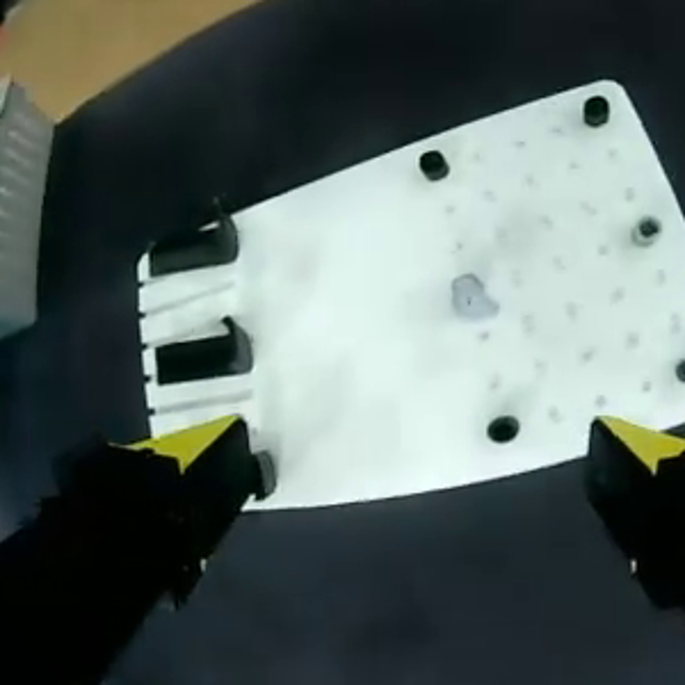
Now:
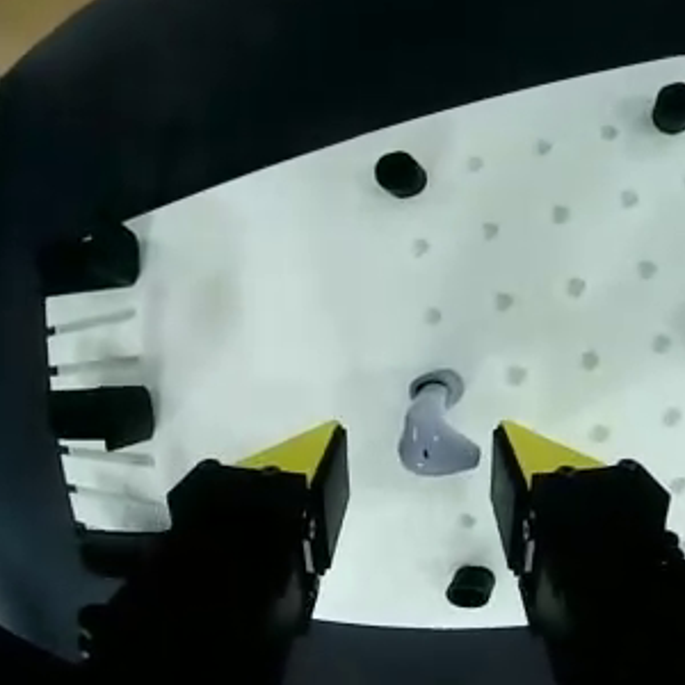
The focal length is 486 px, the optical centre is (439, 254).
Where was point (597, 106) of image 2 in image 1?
[547, 115]
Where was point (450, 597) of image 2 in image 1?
[489, 434]
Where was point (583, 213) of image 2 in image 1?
[545, 178]
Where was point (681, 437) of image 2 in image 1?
[628, 307]
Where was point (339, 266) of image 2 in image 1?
[395, 227]
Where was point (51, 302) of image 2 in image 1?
[147, 289]
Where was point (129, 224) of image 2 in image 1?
[234, 217]
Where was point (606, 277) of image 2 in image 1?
[563, 213]
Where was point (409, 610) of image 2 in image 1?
[459, 468]
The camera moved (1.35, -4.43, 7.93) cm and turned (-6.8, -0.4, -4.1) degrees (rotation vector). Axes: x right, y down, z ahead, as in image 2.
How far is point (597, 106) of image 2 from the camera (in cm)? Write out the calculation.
In image 1: (547, 115)
Lens distortion: too large to triangulate
Depth by eye: about 13.2 cm
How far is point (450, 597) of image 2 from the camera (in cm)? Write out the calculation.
In image 1: (489, 434)
Lens distortion: too large to triangulate
Depth by eye: about 11.0 cm
